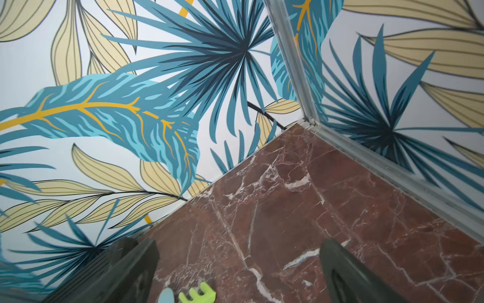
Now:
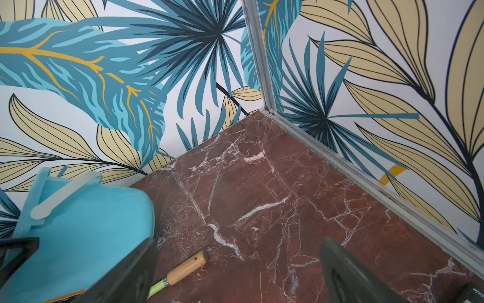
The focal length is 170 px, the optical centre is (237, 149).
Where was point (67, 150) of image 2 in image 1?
[118, 185]
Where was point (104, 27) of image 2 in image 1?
[137, 71]
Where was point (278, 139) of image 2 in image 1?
[326, 159]
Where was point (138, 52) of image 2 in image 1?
[168, 87]
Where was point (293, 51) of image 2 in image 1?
[336, 53]
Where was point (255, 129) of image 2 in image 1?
[295, 147]
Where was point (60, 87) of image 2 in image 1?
[107, 131]
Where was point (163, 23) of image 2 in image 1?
[188, 53]
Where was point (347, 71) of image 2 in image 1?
[427, 71]
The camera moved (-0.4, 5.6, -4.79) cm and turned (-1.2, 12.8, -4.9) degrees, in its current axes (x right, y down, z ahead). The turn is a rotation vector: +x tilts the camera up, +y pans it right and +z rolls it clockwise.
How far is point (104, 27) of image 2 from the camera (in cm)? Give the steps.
Match in image 1: (137, 71)
Lens distortion: small, but non-square pixels can throw off triangulation
Depth by eye ~ 40.9 cm
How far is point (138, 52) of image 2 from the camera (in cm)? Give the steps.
Match in image 1: (168, 87)
Lens distortion: small, but non-square pixels can throw off triangulation
Depth by eye ~ 45.7 cm
